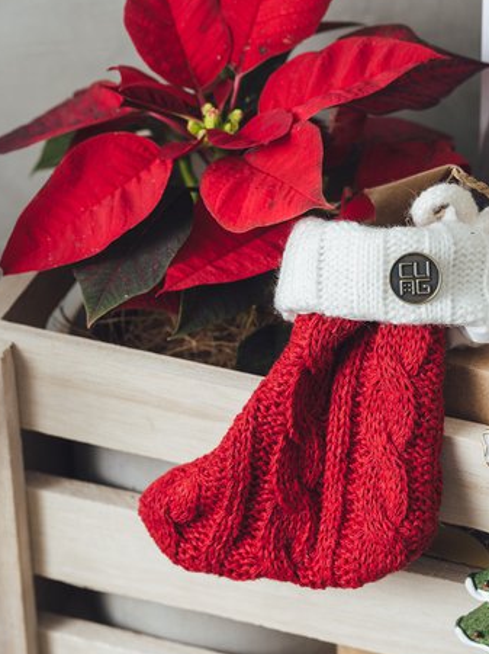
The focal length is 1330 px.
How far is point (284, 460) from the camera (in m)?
0.71
